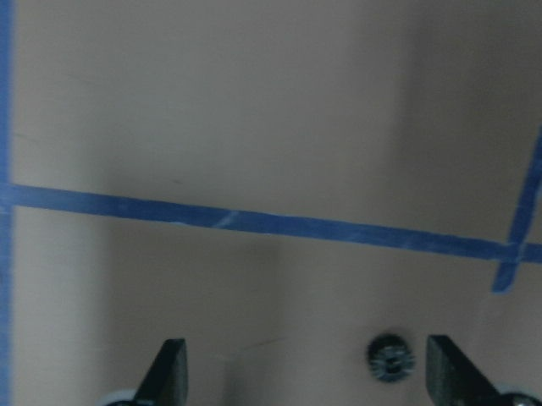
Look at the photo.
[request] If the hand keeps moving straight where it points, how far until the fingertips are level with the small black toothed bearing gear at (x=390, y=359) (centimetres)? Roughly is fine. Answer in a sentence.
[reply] The along-axis distance from the fingertips to the small black toothed bearing gear at (x=390, y=359) works out to 4 cm.
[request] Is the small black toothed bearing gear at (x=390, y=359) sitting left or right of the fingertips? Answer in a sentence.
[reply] To center on the small black toothed bearing gear at (x=390, y=359), the arm must translate right.
